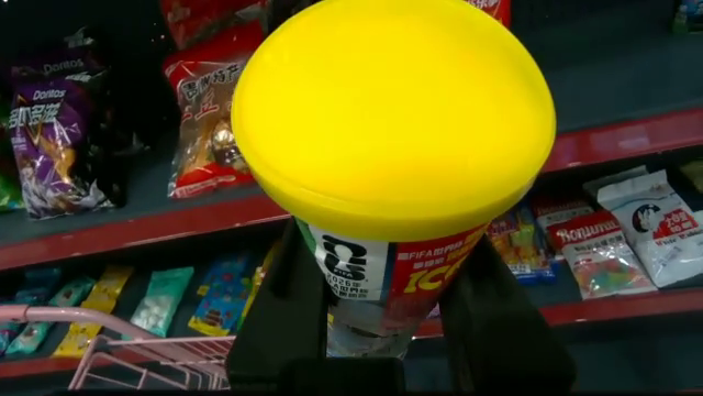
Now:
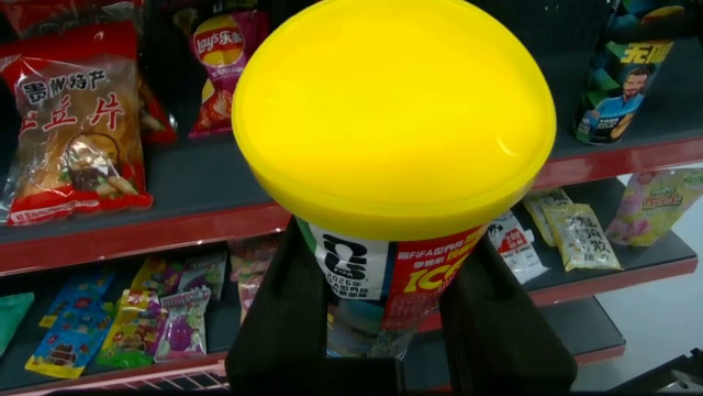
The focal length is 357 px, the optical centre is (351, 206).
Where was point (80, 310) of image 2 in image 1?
[225, 283]
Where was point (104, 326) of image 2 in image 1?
[243, 297]
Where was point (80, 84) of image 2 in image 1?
[221, 78]
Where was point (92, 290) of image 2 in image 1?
[233, 268]
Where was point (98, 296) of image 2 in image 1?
[237, 272]
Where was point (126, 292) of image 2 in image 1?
[259, 269]
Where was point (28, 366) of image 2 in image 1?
[190, 324]
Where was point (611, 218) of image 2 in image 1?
out of view
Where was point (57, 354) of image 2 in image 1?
[210, 317]
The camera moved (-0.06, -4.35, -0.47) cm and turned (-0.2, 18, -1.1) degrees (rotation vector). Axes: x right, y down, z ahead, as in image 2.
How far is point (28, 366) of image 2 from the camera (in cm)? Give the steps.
Same point in image 1: (190, 324)
Lens distortion: small
With the camera's turn undone = (190, 324) rotated by (0.2, -18, 1.1) degrees = (24, 345)
Disparity in y = 345 - 366 = -21 px
Pixels from centre = 345 - 206 = 139 px
Depth = (focal length × move down - pixels from centre × move ahead) / disparity = (357 × (-4.35) - 139 × (-0.47)) / (-21) = (-1552.95 - (-65.33)) / (-21) = -1487.62 / (-21) = 70.8 cm
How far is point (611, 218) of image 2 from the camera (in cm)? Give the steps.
Same point in image 1: out of view, so can't triangulate
Depth by eye ≈ 92.1 cm
